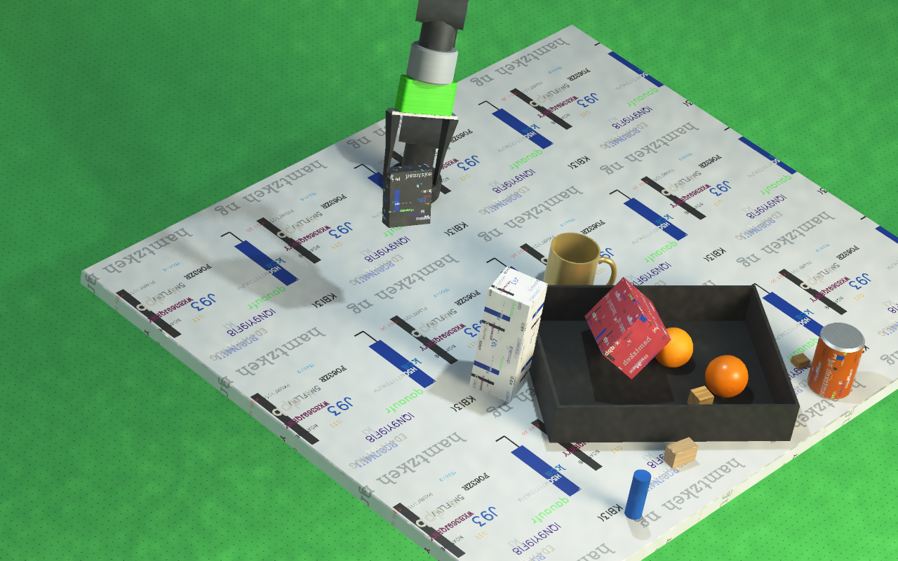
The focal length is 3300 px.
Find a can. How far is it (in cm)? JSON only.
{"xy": [835, 360], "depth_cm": 535.3}
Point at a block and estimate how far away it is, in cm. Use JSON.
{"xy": [680, 452], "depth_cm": 520.6}
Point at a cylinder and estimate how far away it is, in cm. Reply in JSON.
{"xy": [638, 494], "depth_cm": 508.2}
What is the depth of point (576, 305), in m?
5.445
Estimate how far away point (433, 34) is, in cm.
515.9
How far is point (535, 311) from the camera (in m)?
5.205
